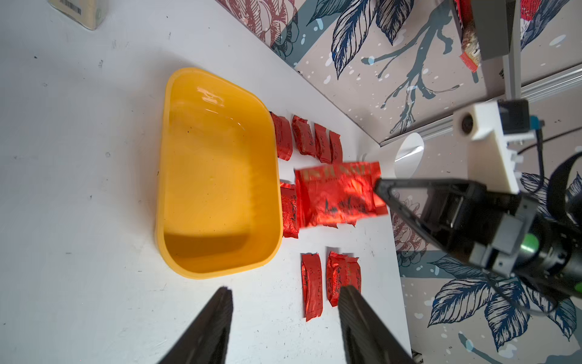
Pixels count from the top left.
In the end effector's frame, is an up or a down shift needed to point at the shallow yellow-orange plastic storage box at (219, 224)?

Go down.

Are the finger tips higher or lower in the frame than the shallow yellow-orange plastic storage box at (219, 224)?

The finger tips are lower in the frame.

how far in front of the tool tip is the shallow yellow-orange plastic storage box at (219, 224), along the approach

The shallow yellow-orange plastic storage box: 18 cm.

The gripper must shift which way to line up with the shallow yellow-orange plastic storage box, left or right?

Left, judging by the image.

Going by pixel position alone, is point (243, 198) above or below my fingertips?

Point (243, 198) appears above the fingertips in the photo.

